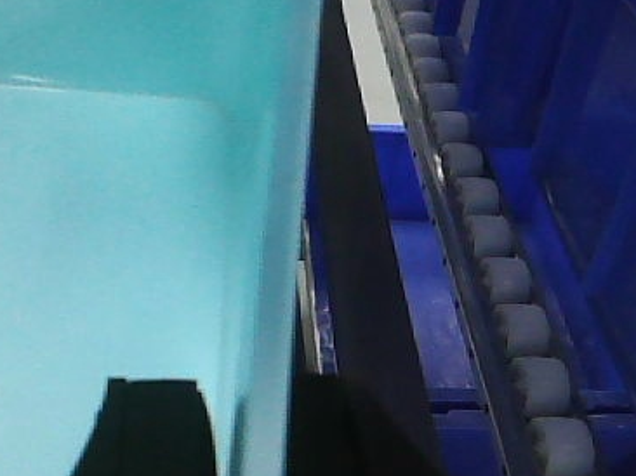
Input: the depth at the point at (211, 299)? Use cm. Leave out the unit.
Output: 22.0
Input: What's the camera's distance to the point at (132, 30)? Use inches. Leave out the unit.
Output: 9.1
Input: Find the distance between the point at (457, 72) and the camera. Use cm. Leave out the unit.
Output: 63.2
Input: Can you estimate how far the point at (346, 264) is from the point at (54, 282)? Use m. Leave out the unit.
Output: 0.234
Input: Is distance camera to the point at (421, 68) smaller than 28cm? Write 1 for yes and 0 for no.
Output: 0
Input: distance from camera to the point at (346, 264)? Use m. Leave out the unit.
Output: 0.428
